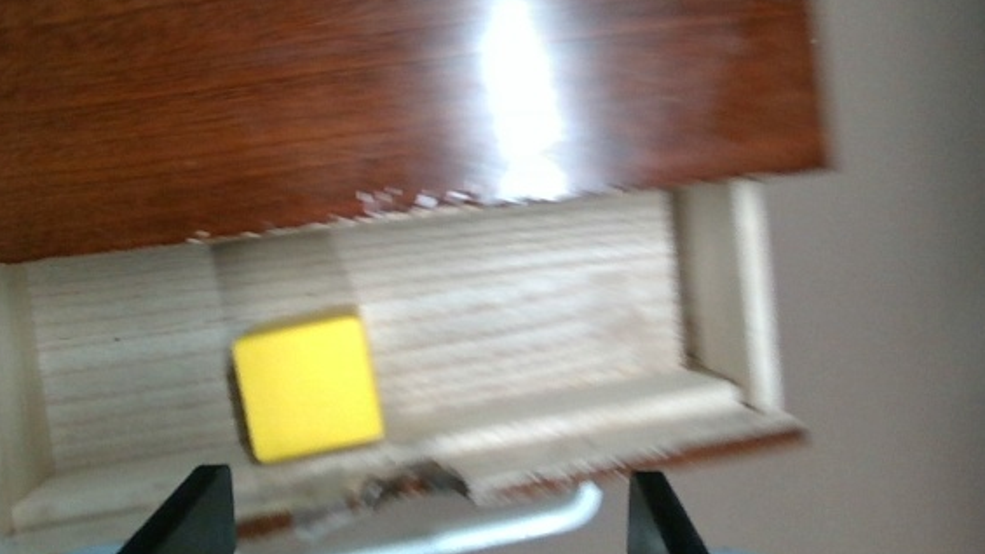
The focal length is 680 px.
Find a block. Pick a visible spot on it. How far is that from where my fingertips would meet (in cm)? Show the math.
Where the fingertips would meet: at (437, 486), depth ≈ 16.4 cm
Block: at (309, 387), depth ≈ 26.4 cm
Ahead = object depth - fingertip depth = 26.4 - 16.4 = 10.0 cm
Right of the fingertips ≈ -5.7 cm
Down from the fingertips ≈ -0.2 cm
Total distance = sqrt(ahead^2 + right^2 + down^2) = sqrt(10.0^2 + (-5.7)^2 + (-0.2)^2) = 11.5 cm
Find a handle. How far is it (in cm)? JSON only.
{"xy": [445, 539], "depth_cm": 28.7}
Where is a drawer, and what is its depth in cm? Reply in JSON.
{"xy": [513, 291], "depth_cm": 31.9}
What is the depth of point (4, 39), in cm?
20.7
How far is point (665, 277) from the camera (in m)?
0.331
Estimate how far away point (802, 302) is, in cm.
48.0
